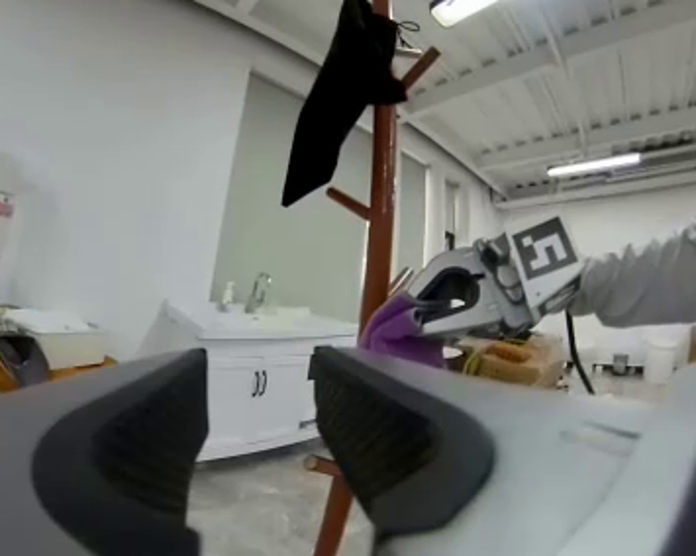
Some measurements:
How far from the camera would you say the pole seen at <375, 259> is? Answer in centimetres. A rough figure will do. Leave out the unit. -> 37
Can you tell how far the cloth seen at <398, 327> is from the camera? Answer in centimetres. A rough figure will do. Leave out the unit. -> 32
